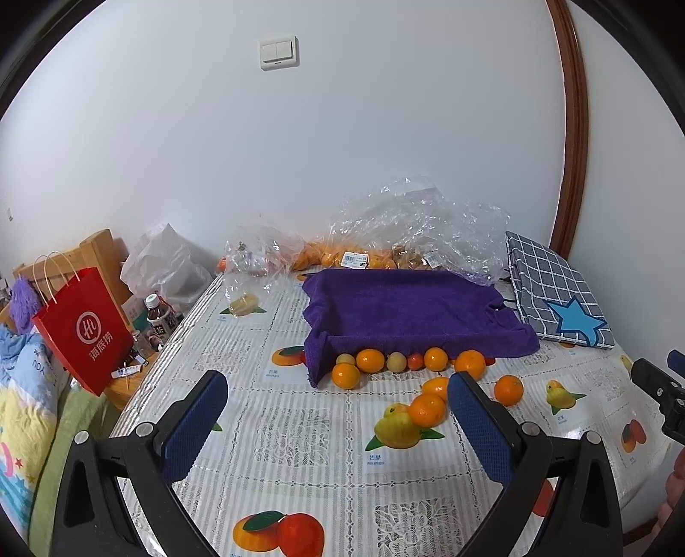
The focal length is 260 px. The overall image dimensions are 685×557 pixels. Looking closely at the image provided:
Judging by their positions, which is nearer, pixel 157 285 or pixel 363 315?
pixel 363 315

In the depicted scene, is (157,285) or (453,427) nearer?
(453,427)

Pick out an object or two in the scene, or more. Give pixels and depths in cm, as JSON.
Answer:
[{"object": "table", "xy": [300, 446], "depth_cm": 24.1}, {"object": "purple towel", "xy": [403, 304], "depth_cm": 46.2}]

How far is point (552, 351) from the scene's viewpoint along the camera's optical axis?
1.080ft

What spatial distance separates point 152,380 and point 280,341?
21.3 cm

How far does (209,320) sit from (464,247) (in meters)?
0.535

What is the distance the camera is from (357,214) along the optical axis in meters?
0.606

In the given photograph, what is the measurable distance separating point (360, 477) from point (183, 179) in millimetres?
767

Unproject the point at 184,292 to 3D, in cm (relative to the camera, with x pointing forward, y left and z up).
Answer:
(59.7, 39.8, 1.2)

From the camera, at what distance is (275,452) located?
0.234 metres

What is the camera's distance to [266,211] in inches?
25.04

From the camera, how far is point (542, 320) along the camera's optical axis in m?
0.375

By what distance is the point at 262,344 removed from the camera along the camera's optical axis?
1.249 ft

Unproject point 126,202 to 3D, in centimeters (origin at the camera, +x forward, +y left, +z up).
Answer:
(60.4, 68.8, 30.6)

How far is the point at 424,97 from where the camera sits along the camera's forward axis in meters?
0.465

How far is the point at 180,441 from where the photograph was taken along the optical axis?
6.4 cm

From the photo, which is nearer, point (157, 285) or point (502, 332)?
point (502, 332)

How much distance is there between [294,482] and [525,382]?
0.324 meters
